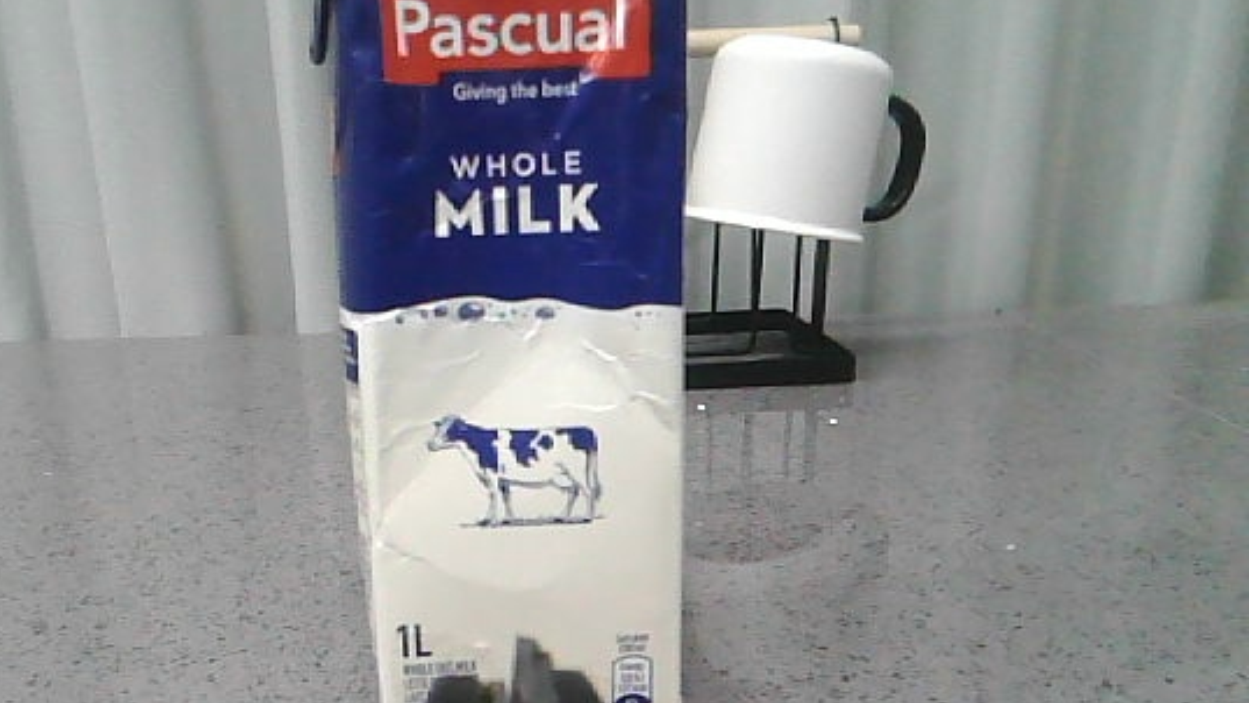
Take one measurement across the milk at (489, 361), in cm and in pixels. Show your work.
Physical size ~ 7.4 cm
Edge pixels: (347, 361), (680, 361)
Apparent size = 680 - 347 = 333 px
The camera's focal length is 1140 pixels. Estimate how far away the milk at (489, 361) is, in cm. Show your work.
Depth = focal length * physical size / apparent size = 1140 * 7.4 / 333 = 25.3 cm
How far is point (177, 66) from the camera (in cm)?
70.9
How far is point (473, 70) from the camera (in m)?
0.23
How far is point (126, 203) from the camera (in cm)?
73.8
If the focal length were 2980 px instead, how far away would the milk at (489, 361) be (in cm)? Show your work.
Depth = focal length * physical size / apparent size = 2980 * 7.4 / 333 = 66.2 cm
